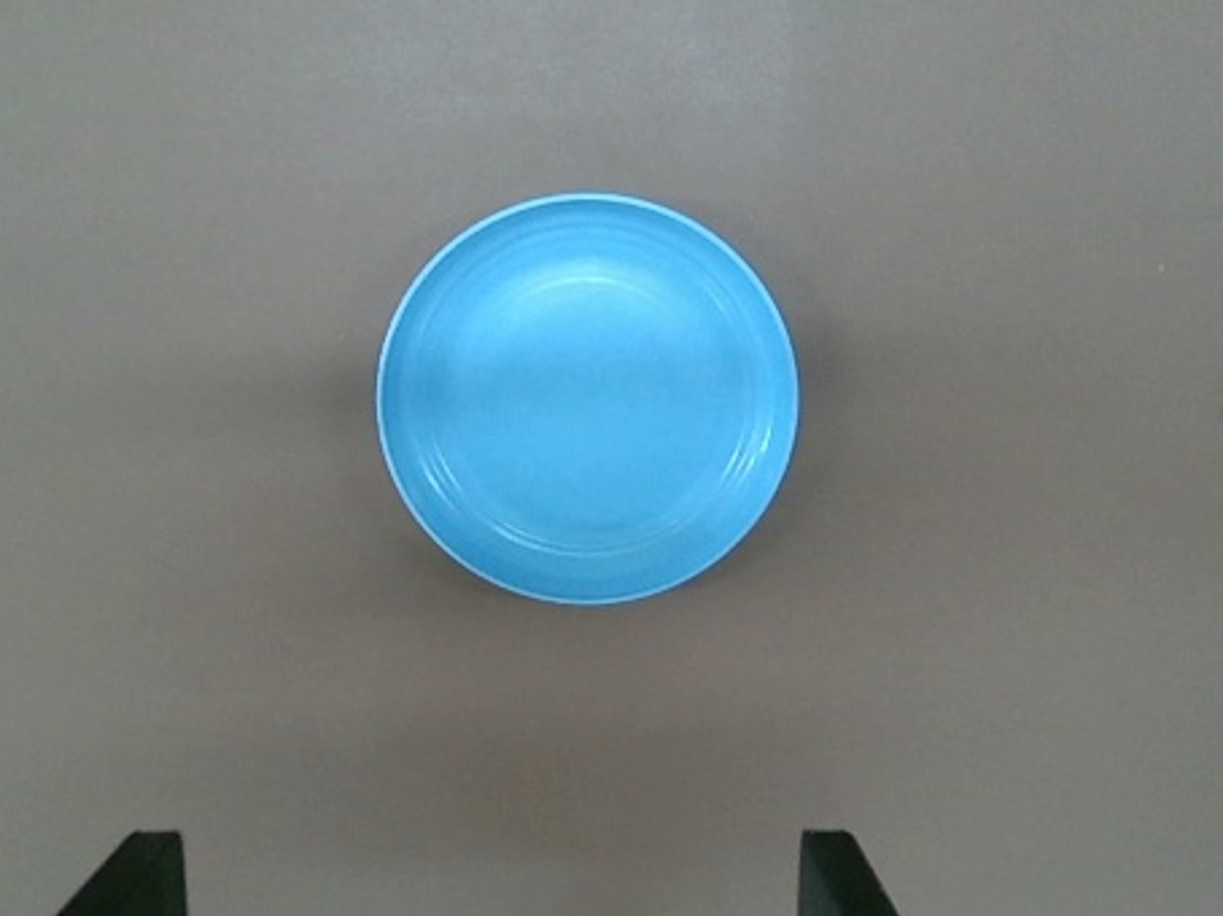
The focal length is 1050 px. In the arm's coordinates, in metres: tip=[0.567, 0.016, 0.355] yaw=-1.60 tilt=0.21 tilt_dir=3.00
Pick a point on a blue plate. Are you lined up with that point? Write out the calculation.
Blue plate: pixel (591, 373)
Spot straight below the gripper: (555, 372)
Offset right in the picture ≈ 0.017 m
Offset up in the picture ≈ -0.002 m
Picture right, in the arm's axes = (cos(yaw), sin(yaw)) = (cos(-1.60), sin(-1.60)) = (-0.029, -1.000)
Picture up, in the arm's axes = (-sin(yaw), cos(yaw)) = (1.000, -0.029)
Move = offset right × picture right + offset up × picture up = 0.017 × (-0.029, -1.000) + (-0.002) × (1.000, -0.029) = (-0.002, -0.017) m
New position = tip + move = (0.567, 0.016) + (-0.002, -0.017) = (0.565, -0.001) m
Distance to move = √((-0.002)² + (-0.017)²) = 0.017 m
Lined up (within 0.02 m)? 0.017 < 0.02, so yes
